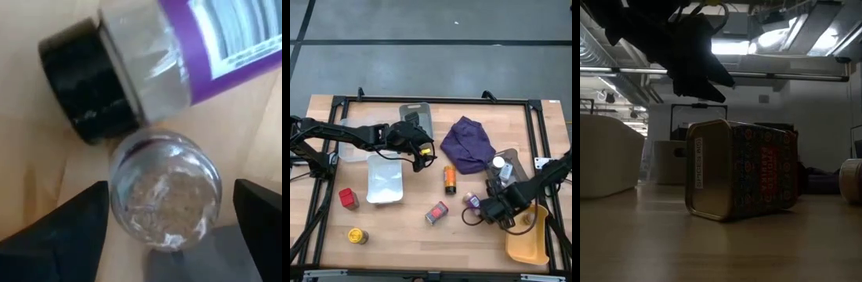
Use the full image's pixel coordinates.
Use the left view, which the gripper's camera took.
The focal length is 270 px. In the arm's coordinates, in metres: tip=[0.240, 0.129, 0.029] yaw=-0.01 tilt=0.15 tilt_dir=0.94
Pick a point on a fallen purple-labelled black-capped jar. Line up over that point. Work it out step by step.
Fallen purple-labelled black-capped jar: pixel (210, 50)
Where the gripper would land: (168, 195)
Error right in the picture ~ 0.009 m
Error up in the picture ~ 0.054 m
Picture right, in the arm's axes = (cos(yaw), sin(yaw)) = (cos(-0.01), sin(-0.01)) = (1.000, -0.010)
Picture up, in the arm's axes = (-sin(yaw), cos(yaw)) = (0.010, 1.000)
Move = error right * picture right + error up * picture up = 0.009 * (1.000, -0.010) + 0.054 * (0.010, 1.000) = (0.010, 0.054) m
Target = tip + move = (0.240, 0.129) + (0.010, 0.054) = (0.250, 0.183) m
Distance to move = sqrt(0.010**2 + 0.054**2) = 0.055 m
Lined up before the move (within 0.02 m)? 0.055 >= 0.02, so no
